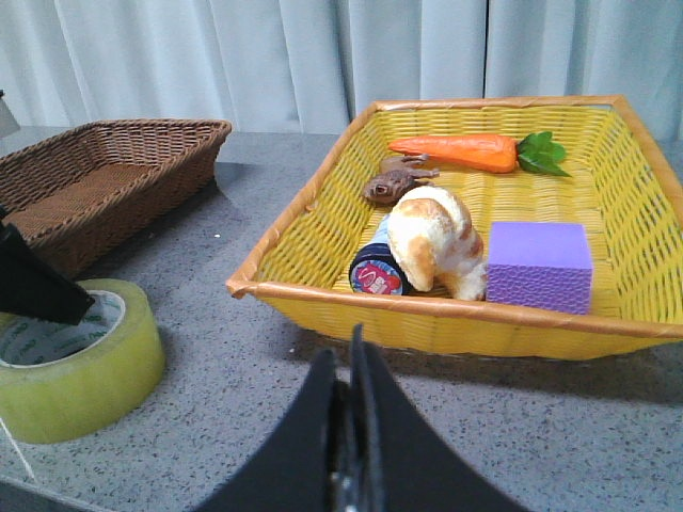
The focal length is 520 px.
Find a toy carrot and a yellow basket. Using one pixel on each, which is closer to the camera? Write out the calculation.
Toy carrot: at (485, 152), depth: about 56.1 cm
Yellow basket: at (622, 192), depth: about 46.4 cm
Depths: 46.4 < 56.1
Answer: yellow basket
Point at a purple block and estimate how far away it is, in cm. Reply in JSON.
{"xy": [539, 260], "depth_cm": 32.4}
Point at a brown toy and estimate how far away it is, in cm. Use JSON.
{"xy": [399, 176], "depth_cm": 53.2}
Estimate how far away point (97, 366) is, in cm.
31.9
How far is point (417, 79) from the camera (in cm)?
74.9
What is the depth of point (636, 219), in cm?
41.8
